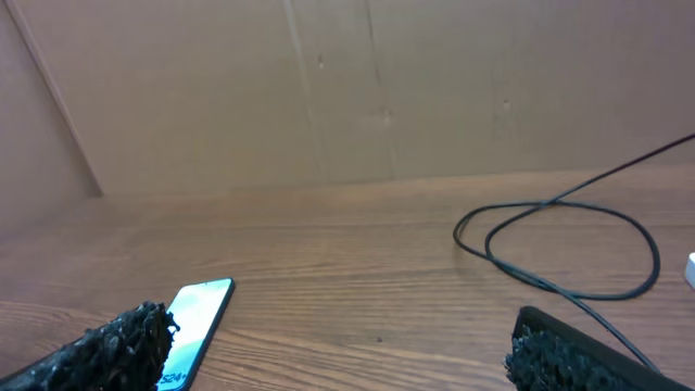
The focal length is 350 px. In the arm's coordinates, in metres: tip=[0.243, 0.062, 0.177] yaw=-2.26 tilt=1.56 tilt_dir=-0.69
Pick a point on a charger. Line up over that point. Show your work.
Charger: at (692, 270)
Where the gripper would land: below the picture
Offset right in the picture ≈ 0.275 m
Offset up in the picture ≈ 0.180 m
Picture right, in the arm's axes = (cos(yaw), sin(yaw)) = (cos(-2.26), sin(-2.26)) = (-0.636, -0.772)
Picture up, in the arm's axes = (-sin(yaw), cos(yaw)) = (0.772, -0.636)
Move = offset right · picture right + offset up · picture up = 0.275 · (-0.636, -0.772) + 0.180 · (0.772, -0.636) = (-0.036, -0.327) m
New position = tip + move = (0.243, 0.062) + (-0.036, -0.327) = (0.207, -0.265) m
Distance to move = √((-0.036)² + (-0.327)²) = 0.329 m
Already lined up (within 0.02 m)? 0.329 ≥ 0.02, so no
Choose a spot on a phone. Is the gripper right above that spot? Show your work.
Phone: at (196, 319)
Where the gripper would land: below the picture
Offset right in the picture ≈ -0.210 m
Offset up in the picture ≈ 0.226 m
Picture right, in the arm's axes = (cos(yaw), sin(yaw)) = (cos(-2.26), sin(-2.26)) = (-0.636, -0.772)
Picture up, in the arm's axes = (-sin(yaw), cos(yaw)) = (0.772, -0.636)
Move = offset right · picture right + offset up · picture up = -0.210 · (-0.636, -0.772) + 0.226 · (0.772, -0.636) = (0.308, 0.018) m
New position = tip + move = (0.243, 0.062) + (0.308, 0.018) = (0.551, 0.080) m
Distance to move = √(0.308² + 0.018²) = 0.309 m
Lined up (within 0.02 m)? 0.309 ≥ 0.02, so no
